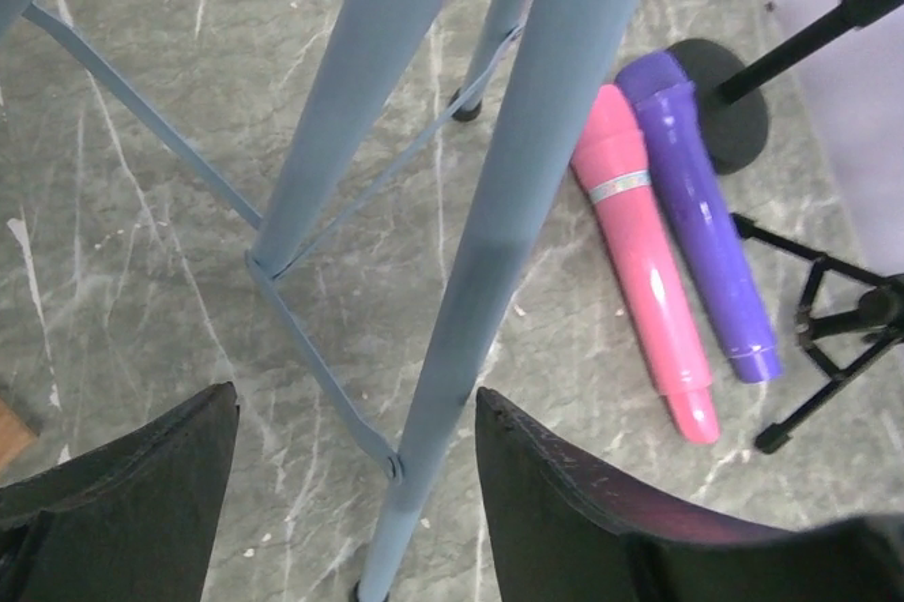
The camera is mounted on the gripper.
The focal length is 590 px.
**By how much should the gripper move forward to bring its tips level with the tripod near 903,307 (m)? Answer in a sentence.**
The gripper's remaining advance to be level with the tripod near 903,307 is 0.157 m.

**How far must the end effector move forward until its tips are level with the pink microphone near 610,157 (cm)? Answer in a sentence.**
Measured along the approach axis, the fingertips are short of the pink microphone near 610,157 by 23.6 cm.

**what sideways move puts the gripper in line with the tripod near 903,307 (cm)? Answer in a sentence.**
The TCP must translate sideways to align with the tripod near 903,307, by 32.3 cm to the right.

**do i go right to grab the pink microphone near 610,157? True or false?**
true

